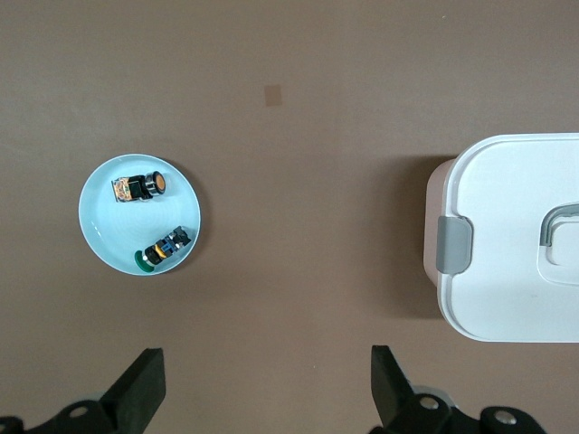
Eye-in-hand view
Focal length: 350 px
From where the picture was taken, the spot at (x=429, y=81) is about 50.6 cm away.
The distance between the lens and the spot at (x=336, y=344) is 57.1 cm.
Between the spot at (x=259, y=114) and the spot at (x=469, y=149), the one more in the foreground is the spot at (x=469, y=149).
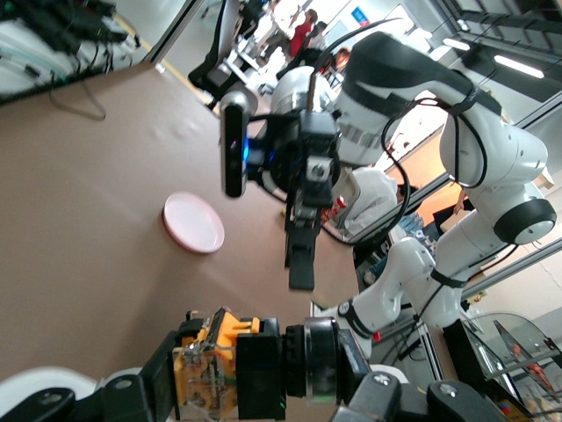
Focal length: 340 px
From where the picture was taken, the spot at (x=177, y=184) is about 101.1 cm away.
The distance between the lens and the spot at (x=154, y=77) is 130.9 cm.
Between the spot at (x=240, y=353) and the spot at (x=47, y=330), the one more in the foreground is the spot at (x=240, y=353).
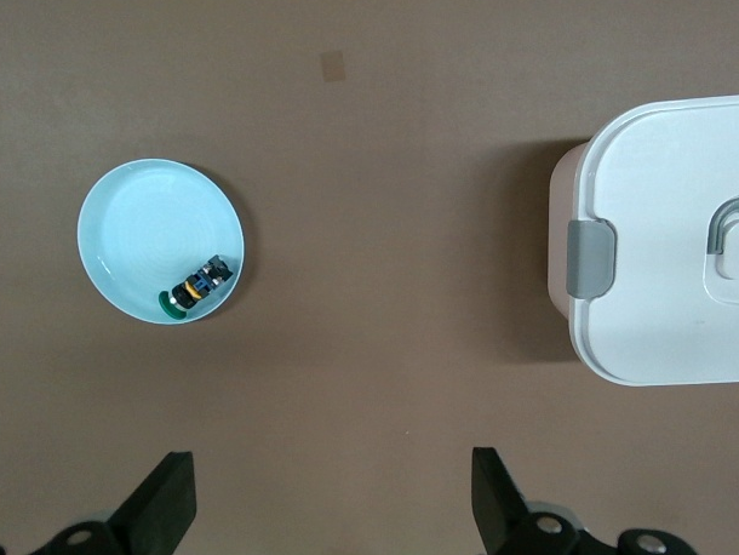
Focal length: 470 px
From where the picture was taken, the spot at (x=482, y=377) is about 57.0 cm away.
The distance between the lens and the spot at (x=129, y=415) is 58.1 cm.
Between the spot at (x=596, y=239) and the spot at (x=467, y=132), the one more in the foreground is the spot at (x=596, y=239).
